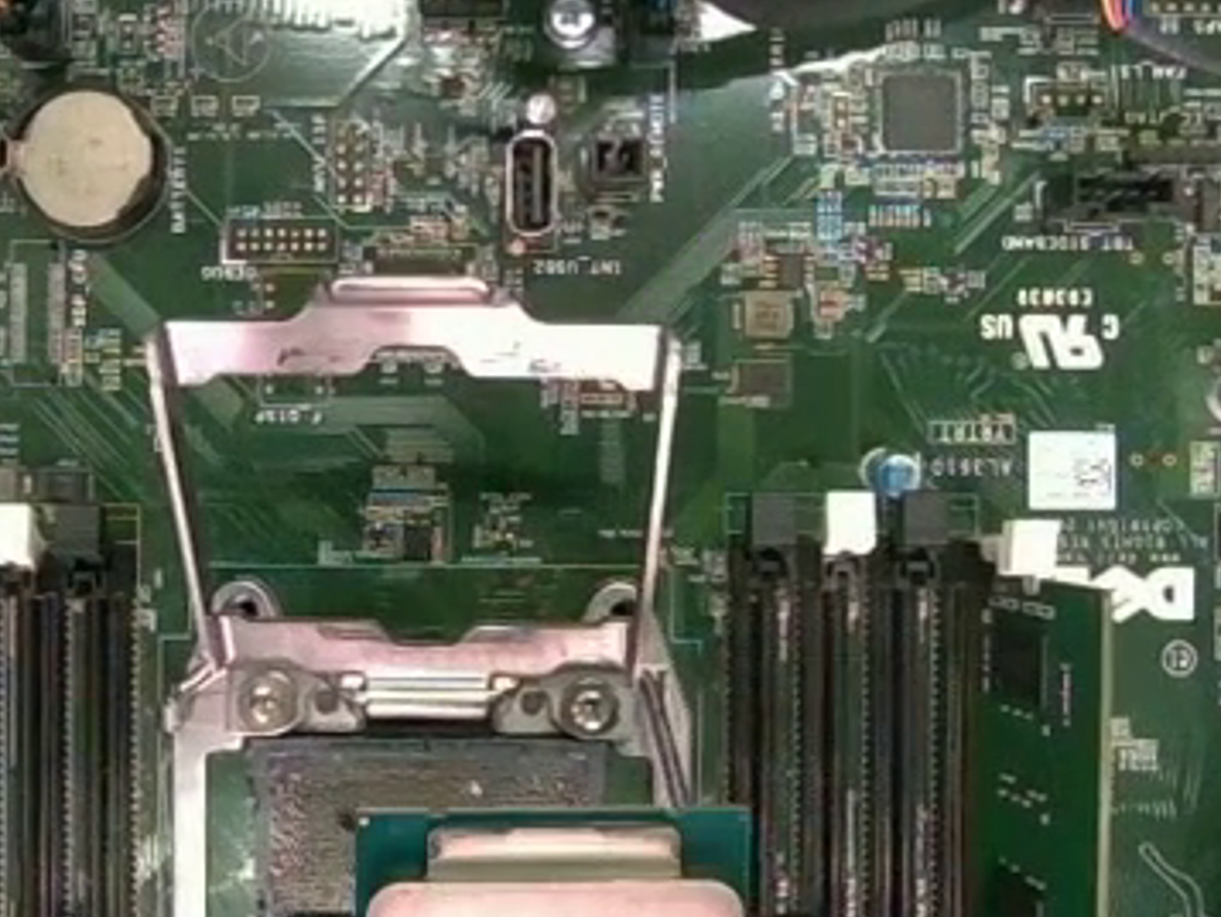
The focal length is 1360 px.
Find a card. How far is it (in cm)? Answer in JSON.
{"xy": [1027, 805], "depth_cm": 17.9}
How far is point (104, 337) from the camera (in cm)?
20.2
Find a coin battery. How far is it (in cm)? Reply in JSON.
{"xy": [83, 152], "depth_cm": 19.7}
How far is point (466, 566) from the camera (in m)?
0.20
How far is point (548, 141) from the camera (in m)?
0.19
